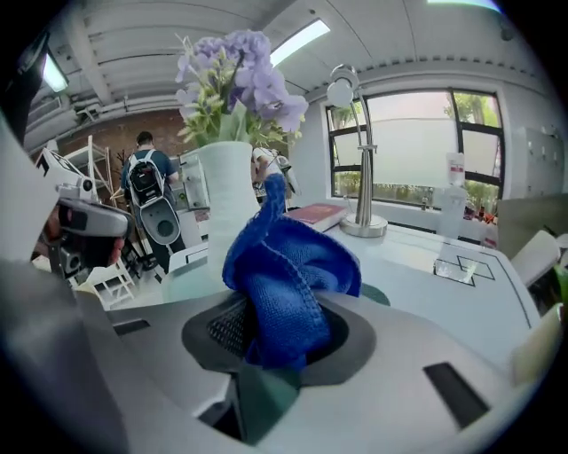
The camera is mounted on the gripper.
line length the crumpled blue cloth at (x=287, y=270) to the spot at pixel (x=351, y=199)	2929 mm
estimated depth of the crumpled blue cloth at (x=287, y=270)	83 mm
range to the spot at pixel (x=385, y=115)	1673 mm
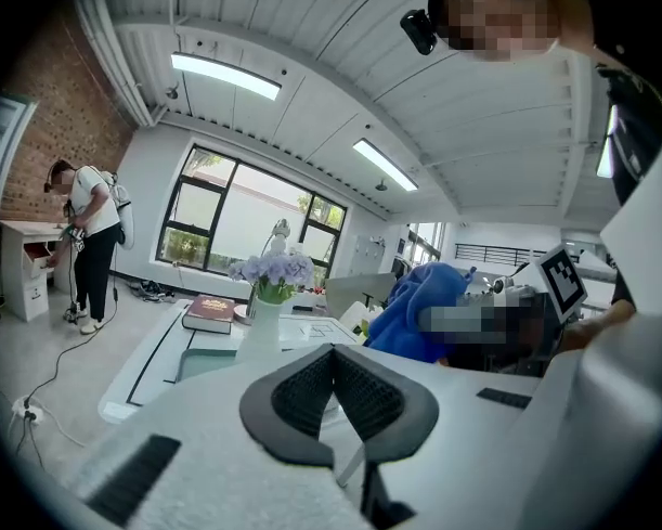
line length the flower pot at (x=264, y=319) to the spot at pixel (x=249, y=268)	105 mm
estimated depth of the flower pot at (x=264, y=319)	304 mm
range to the spot at pixel (x=437, y=309)	132 mm
